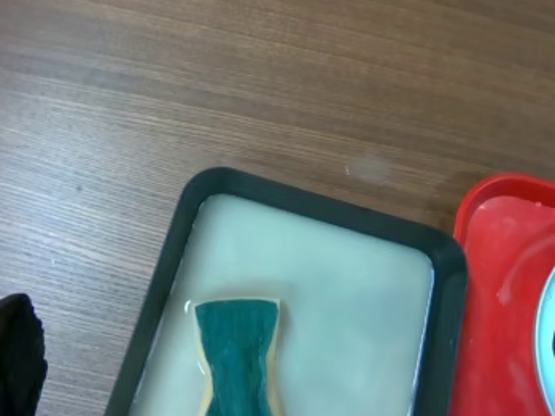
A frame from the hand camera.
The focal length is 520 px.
claw alignment to the sponge at (237, 321):
left 3.6 cm, down 16.0 cm
fingertip plane to the sponge at (237, 321):
15.6 cm
the red tray at (527, 216) horizontal side vs hand:
right
